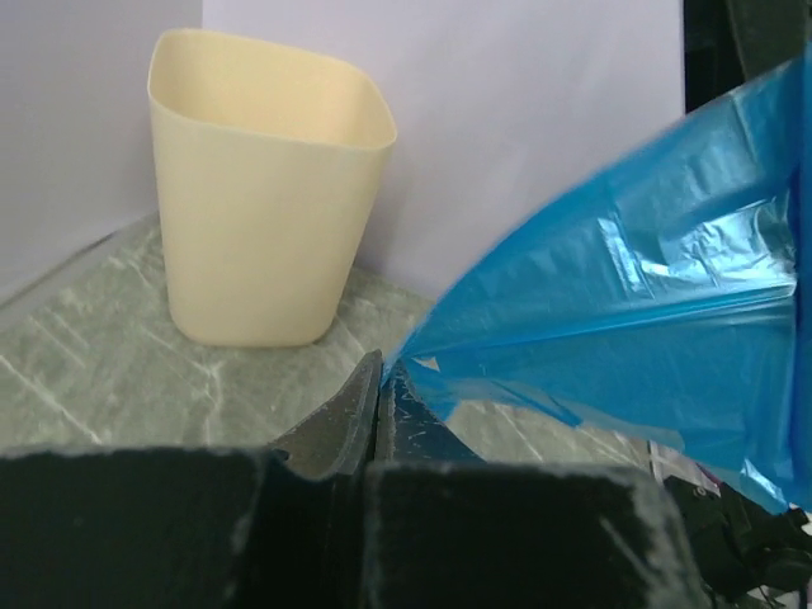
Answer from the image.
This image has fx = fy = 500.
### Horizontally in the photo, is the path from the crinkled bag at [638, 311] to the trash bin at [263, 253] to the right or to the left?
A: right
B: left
B: left

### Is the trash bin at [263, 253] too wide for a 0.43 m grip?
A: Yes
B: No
B: No

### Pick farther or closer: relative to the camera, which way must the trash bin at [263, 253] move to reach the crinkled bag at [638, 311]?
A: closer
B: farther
A: closer

